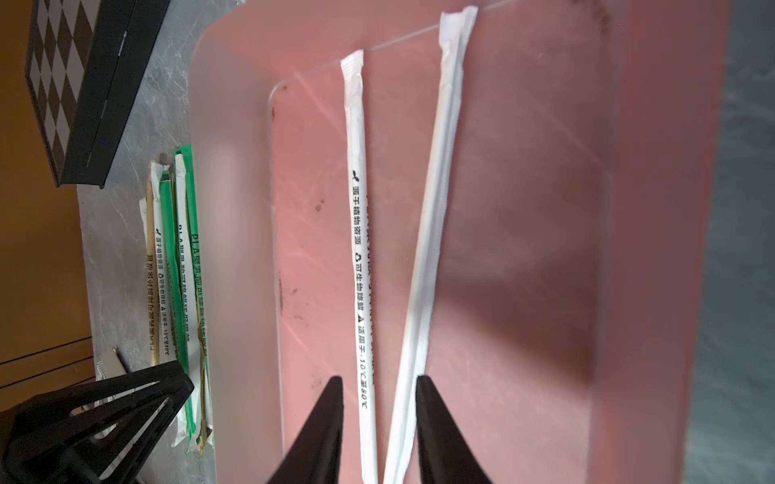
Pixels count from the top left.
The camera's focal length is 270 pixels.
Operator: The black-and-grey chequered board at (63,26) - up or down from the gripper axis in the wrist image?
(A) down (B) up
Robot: (B) up
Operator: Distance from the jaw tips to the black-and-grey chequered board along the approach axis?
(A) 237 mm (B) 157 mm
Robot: (A) 237 mm
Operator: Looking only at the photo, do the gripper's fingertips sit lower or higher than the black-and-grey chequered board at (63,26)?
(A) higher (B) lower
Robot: (B) lower
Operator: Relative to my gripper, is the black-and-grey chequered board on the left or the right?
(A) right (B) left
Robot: (B) left
